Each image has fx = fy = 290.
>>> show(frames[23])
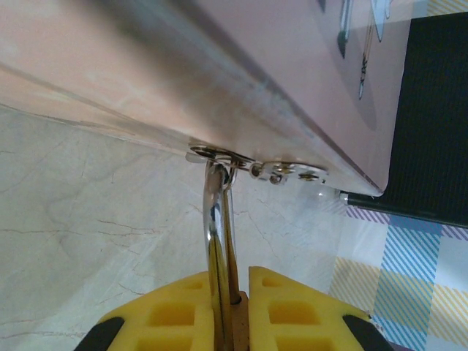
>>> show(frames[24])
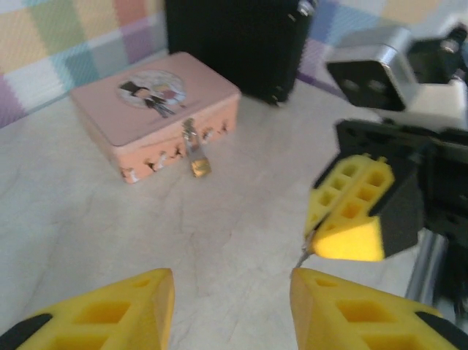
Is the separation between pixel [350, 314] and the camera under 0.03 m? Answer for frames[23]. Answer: no
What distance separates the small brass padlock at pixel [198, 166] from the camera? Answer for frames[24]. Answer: about 0.477 m
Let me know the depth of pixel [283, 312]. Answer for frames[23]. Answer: about 0.068 m
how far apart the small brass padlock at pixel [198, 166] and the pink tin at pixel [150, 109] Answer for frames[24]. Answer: about 0.120 m
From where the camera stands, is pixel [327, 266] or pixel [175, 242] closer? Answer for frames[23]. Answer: pixel [175, 242]
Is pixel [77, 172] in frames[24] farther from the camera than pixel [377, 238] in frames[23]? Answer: no
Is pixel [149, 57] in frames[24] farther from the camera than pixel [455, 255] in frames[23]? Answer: yes
